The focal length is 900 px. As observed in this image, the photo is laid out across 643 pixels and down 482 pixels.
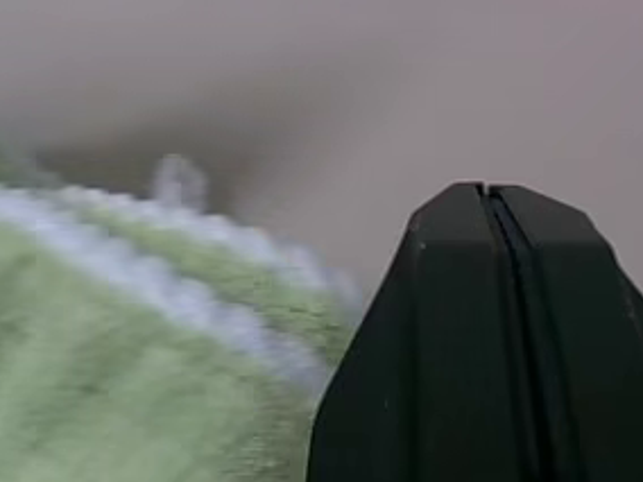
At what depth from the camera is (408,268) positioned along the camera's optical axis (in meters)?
0.08

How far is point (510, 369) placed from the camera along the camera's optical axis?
6.6 cm

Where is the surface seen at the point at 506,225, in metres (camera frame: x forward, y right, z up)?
(0.080, 0.017, 0.001)

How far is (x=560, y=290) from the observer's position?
0.233ft

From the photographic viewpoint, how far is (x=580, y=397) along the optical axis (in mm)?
63

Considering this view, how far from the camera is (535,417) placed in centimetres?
6.4

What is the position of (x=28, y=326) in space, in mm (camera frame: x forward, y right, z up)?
(155, -49, -14)

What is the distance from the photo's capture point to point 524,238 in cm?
7.8

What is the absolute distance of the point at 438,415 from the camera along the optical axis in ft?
0.20

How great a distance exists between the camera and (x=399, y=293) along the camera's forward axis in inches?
2.93

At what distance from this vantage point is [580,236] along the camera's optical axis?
0.08 m
